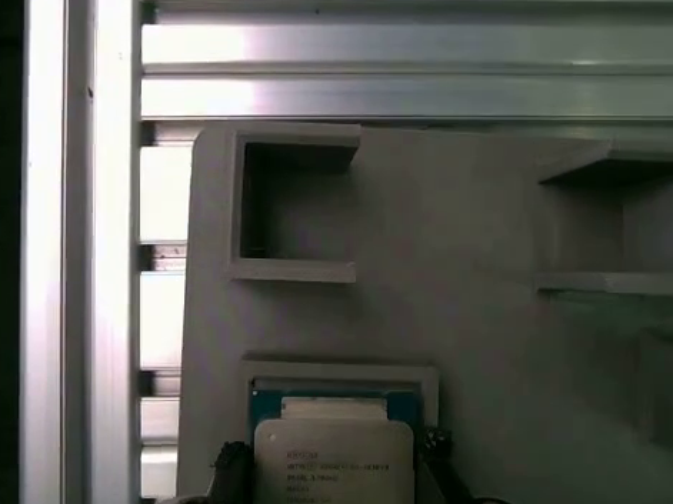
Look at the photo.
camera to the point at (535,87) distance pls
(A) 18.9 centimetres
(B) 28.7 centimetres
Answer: (A) 18.9 centimetres
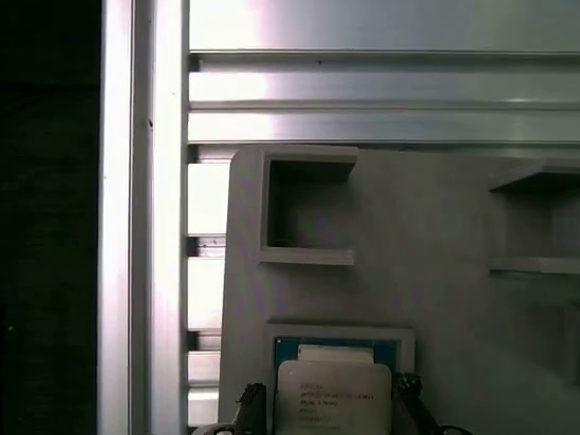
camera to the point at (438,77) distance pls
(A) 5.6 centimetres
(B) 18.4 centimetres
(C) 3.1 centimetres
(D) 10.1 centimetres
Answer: (B) 18.4 centimetres
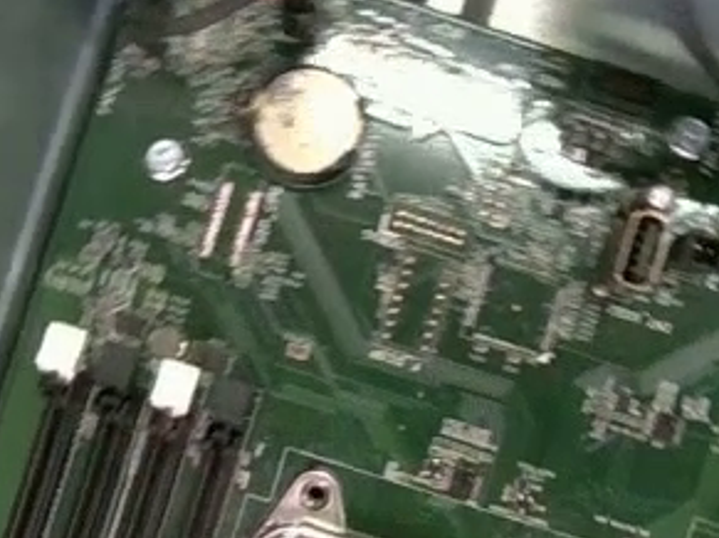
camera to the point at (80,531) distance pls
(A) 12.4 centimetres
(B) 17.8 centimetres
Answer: (B) 17.8 centimetres
